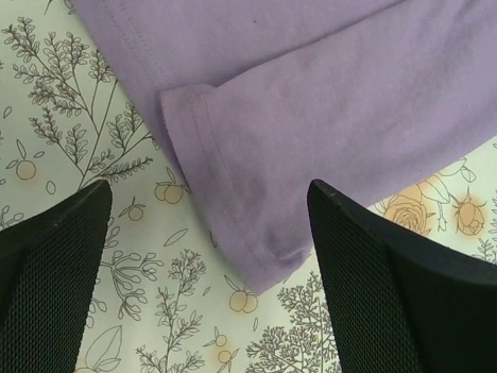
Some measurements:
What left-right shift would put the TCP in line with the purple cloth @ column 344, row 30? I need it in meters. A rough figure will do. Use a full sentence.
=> The side-to-side move that centers the gripper on the purple cloth @ column 344, row 30 is 0.07 meters right.
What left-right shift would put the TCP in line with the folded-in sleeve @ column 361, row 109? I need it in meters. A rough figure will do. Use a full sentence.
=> The side-to-side move that centers the gripper on the folded-in sleeve @ column 361, row 109 is 0.08 meters right.
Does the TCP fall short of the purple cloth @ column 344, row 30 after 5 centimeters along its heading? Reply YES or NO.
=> YES.
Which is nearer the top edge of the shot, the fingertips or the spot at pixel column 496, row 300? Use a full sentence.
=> The fingertips are nearer the top of the shot than the spot at pixel column 496, row 300.
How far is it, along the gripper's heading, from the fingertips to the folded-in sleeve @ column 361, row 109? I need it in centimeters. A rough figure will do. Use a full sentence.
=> In the pointing direction, the distance still to close between the jaws and the folded-in sleeve @ column 361, row 109 is 7 centimeters.
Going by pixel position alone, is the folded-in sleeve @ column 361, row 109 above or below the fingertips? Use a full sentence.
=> In the camera image, the folded-in sleeve @ column 361, row 109 is above the fingertips.
